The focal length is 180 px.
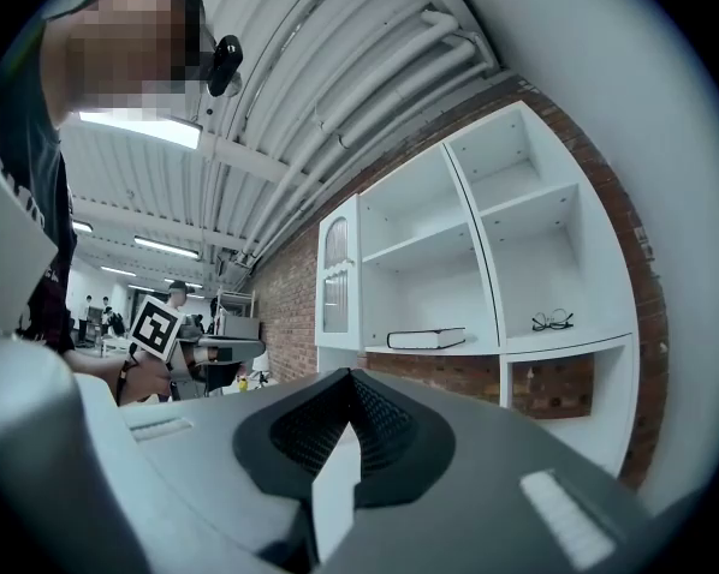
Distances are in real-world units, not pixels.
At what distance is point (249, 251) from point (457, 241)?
296.8 cm

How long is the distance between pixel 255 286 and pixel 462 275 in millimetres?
3466

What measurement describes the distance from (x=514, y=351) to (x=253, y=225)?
3.14m

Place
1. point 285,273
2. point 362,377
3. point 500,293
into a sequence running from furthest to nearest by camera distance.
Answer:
1. point 285,273
2. point 500,293
3. point 362,377

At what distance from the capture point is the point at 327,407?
0.09 metres

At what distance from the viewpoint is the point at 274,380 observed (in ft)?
6.11

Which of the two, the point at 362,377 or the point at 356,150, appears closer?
the point at 362,377

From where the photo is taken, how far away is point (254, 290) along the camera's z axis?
10.470ft

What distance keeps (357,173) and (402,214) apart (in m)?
0.78

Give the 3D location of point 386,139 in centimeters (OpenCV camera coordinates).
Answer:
(19.4, -103.4, 105.9)

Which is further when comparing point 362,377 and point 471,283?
point 471,283

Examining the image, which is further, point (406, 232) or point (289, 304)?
point (289, 304)

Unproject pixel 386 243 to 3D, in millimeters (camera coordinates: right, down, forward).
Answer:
(125, -203, 819)

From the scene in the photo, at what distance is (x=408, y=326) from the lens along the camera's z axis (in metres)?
0.75

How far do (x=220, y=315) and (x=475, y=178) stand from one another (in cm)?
297.4

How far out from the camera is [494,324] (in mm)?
336

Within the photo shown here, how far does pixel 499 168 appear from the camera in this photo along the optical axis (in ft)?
1.70

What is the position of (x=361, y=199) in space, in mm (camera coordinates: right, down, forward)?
(9, -387, 758)

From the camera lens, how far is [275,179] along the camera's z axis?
60.14 inches

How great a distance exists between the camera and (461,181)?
1.396 ft

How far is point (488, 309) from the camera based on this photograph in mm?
350

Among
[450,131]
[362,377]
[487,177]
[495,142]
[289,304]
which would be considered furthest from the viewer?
[289,304]

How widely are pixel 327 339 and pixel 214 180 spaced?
222.6 centimetres
